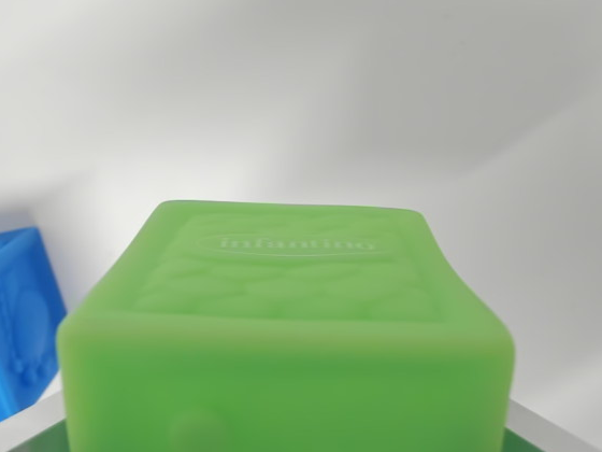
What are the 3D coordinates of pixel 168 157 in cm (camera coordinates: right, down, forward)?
(-5.0, -2.6, 20.3)

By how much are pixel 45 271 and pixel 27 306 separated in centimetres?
1.9

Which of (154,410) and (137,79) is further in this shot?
(137,79)

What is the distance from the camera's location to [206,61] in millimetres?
192

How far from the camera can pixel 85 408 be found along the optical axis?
68 millimetres

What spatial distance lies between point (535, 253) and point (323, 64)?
0.110m

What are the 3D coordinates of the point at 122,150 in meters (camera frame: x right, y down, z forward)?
(-0.067, -0.028, 0.202)

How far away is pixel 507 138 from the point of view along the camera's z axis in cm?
20.0

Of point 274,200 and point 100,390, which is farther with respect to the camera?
point 274,200

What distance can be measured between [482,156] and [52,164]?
0.160m

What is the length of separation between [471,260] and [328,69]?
0.092 m

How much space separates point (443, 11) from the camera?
0.186m

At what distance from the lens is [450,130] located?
19.9 centimetres

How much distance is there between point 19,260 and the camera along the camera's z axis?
198 millimetres

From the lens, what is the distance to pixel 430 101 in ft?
0.643

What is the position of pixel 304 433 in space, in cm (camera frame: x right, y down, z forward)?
(0.0, 2.6, 7.0)

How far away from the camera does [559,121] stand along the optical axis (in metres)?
0.198

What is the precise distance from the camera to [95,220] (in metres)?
0.211

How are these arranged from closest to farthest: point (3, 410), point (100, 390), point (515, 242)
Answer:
point (100, 390), point (3, 410), point (515, 242)

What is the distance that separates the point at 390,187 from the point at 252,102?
0.061 m

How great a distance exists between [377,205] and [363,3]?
72 mm

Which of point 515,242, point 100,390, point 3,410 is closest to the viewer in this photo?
point 100,390

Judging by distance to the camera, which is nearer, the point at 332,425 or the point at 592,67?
the point at 332,425
